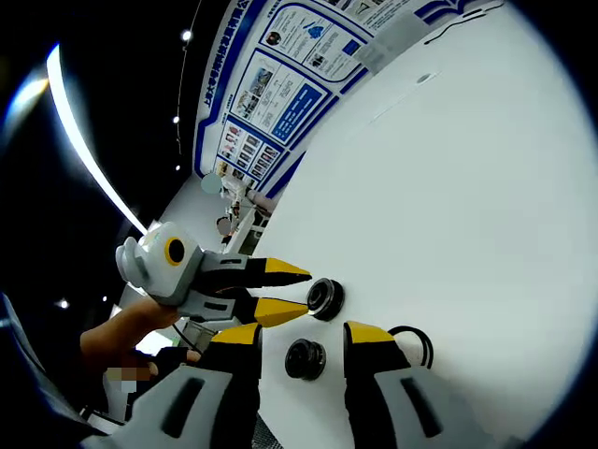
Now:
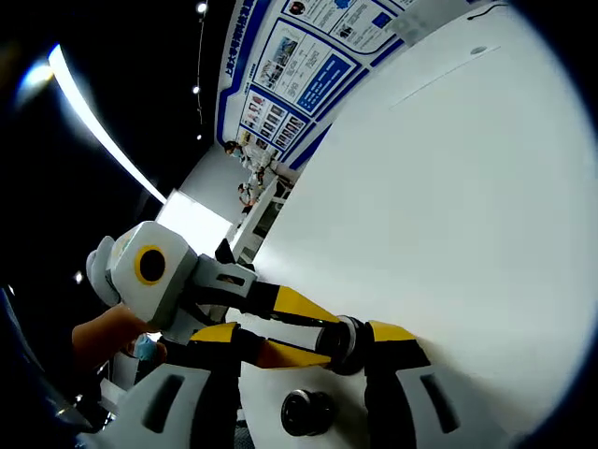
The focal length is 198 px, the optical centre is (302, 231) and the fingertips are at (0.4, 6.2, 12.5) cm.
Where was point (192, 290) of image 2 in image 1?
[200, 276]
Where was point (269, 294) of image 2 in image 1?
[260, 264]
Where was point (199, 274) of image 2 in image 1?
[205, 264]
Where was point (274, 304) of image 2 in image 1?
[265, 269]
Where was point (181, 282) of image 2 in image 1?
[193, 269]
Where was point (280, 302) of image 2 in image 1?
[269, 266]
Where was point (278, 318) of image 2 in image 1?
[269, 283]
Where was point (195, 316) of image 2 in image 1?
[204, 293]
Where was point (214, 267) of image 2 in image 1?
[217, 257]
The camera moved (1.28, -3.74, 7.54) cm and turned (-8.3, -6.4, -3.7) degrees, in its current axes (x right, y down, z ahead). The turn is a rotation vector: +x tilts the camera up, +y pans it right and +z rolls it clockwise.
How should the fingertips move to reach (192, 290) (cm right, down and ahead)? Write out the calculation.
Same point in image 1: (200, 276)
Lens distortion: too large to triangulate
Estimated depth ≈ 13.8 cm
Right of the camera ≈ -9.0 cm
Down from the camera ≈ 4.8 cm
From the fingertips = (right, down, depth) - fingertips = (-9.0, 4.8, 13.8) - (0.4, 6.2, 12.5) = (-9.4, -1.4, 1.3) cm
Would the fingertips close on that exact spot? no
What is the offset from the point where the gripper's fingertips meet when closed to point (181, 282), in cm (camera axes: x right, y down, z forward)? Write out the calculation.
Same point in image 1: (193, 269)
Lens distortion: too large to triangulate
Estimated depth ≈ 13.1 cm
Right of the camera ≈ -9.5 cm
Down from the camera ≈ 4.1 cm
From the fingertips = (right, down, depth) - fingertips = (-9.5, 4.1, 13.1) - (0.4, 6.2, 12.5) = (-9.9, -2.1, 0.6) cm
Would the fingertips close on that exact spot? no
